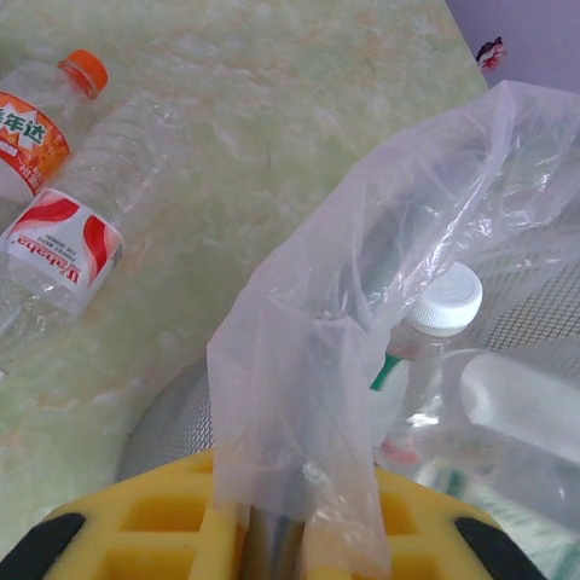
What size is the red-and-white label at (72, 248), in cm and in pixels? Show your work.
Physical size ≈ 5.9 cm
Edge pixels: (21, 215), (108, 272)
Size in the image = √((108 - 21)² + (272 - 215)²) = 104 px
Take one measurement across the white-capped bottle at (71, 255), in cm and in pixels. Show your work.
Physical size ≈ 5.9 cm
Edge pixels: (18, 217), (104, 278)
Size in the image = √((104 - 18)² + (278 - 217)²) = 105 px
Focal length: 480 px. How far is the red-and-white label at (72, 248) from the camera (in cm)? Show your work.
Depth = focal length · physical size / size in the image = 480 · 5.9 / 104 = 27.2 cm
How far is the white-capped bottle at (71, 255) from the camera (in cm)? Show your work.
Depth = focal length · physical size / size in the image = 480 · 5.9 / 105 = 27.0 cm
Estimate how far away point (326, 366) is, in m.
0.070
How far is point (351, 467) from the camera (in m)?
0.063
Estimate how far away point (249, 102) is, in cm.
43.7
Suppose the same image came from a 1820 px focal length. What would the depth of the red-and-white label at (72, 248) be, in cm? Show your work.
Depth = focal length · physical size / size in the image = 1820 · 5.9 / 104 = 103.2 cm
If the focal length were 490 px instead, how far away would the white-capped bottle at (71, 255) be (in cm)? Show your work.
Depth = focal length · physical size / size in the image = 490 · 5.9 / 105 = 27.5 cm
